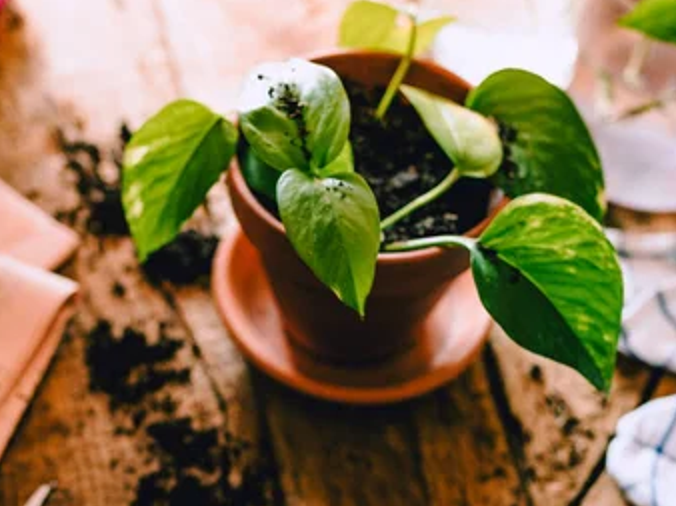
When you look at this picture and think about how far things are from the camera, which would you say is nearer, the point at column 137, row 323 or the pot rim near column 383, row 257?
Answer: The pot rim near column 383, row 257
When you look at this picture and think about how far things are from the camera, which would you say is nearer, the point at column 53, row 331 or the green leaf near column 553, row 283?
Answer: The green leaf near column 553, row 283
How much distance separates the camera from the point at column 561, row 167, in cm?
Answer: 64.3 cm
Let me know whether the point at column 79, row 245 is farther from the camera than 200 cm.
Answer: No
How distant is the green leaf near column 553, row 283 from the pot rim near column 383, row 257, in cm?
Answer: 8.4 cm
